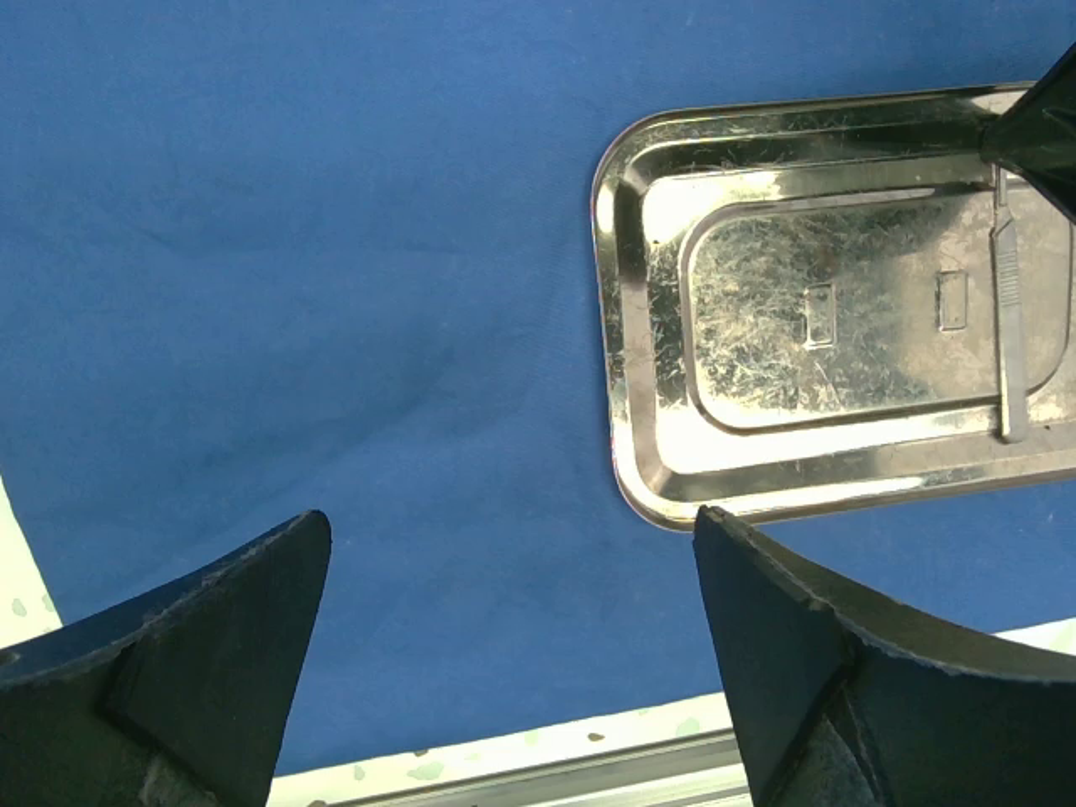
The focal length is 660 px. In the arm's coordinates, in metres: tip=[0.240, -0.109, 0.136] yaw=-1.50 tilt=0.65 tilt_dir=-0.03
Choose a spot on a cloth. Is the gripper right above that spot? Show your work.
Cloth: at (337, 253)
Where the gripper would land: (501, 412)
Error right in the image ≈ -0.061 m
Error up in the image ≈ 0.061 m
Image right, in the arm's axes = (cos(yaw), sin(yaw)) = (cos(-1.50), sin(-1.50)) = (0.071, -0.997)
Image up, in the arm's axes = (-sin(yaw), cos(yaw)) = (0.997, 0.071)
Move = error right × image right + error up × image up = -0.061 × (0.071, -0.997) + 0.061 × (0.997, 0.071) = (0.056, 0.065) m
Goal = tip + move = (0.240, -0.109) + (0.056, 0.065) = (0.296, -0.044) m
Length of the move = √(0.056² + 0.065²) = 0.086 m
Lined up (within 0.02 m)? 0.086 ≥ 0.02, so no
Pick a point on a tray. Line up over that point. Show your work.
Tray: at (622, 335)
Where the gripper would land: (501, 412)
Error right in the image ≈ 0.048 m
Error up in the image ≈ 0.032 m
Image right, in the arm's axes = (cos(yaw), sin(yaw)) = (cos(-1.50), sin(-1.50)) = (0.071, -0.997)
Image up, in the arm's axes = (-sin(yaw), cos(yaw)) = (0.997, 0.071)
Move = error right × image right + error up × image up = 0.048 × (0.071, -0.997) + 0.032 × (0.997, 0.071) = (0.035, -0.046) m
Goal = tip + move = (0.240, -0.109) + (0.035, -0.046) = (0.275, -0.155) m
Length of the move = √(0.035² + (-0.046)²) = 0.058 m
Lined up before the move (within 0.02 m)? 0.058 ≥ 0.02, so no
